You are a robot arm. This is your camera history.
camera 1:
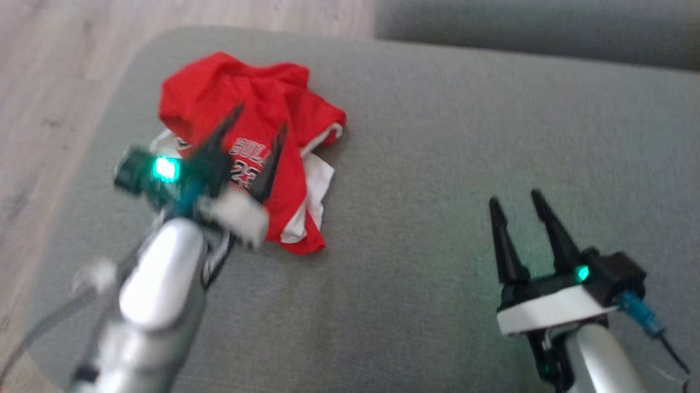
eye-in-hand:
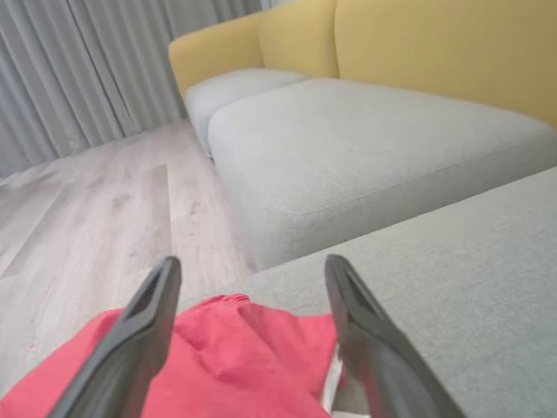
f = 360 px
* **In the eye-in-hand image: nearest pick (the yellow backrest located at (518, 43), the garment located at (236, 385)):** the garment
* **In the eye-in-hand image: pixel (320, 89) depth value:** 49.5 in
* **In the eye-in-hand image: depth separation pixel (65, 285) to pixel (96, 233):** 13.6 in
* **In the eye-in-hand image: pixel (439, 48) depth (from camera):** 39.3 in
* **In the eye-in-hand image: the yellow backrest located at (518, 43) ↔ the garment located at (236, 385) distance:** 34.9 in
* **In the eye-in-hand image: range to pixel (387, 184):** 24.3 in
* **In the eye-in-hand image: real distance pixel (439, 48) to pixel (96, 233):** 56.4 in
